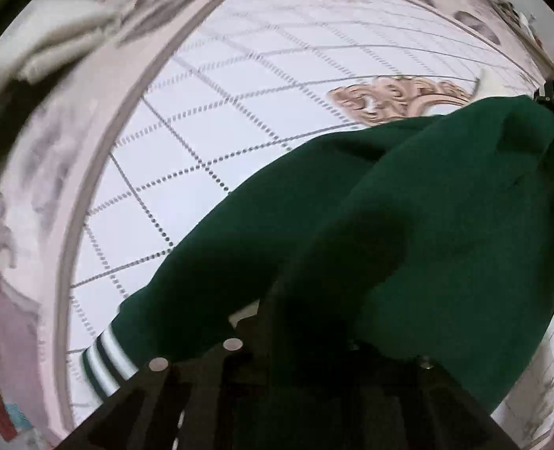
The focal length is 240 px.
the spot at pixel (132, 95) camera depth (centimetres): 20
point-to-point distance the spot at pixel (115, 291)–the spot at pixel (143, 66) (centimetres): 25
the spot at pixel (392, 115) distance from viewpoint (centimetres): 19
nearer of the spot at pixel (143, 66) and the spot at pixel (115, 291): spot at pixel (115, 291)
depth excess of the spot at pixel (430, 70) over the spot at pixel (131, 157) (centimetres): 4
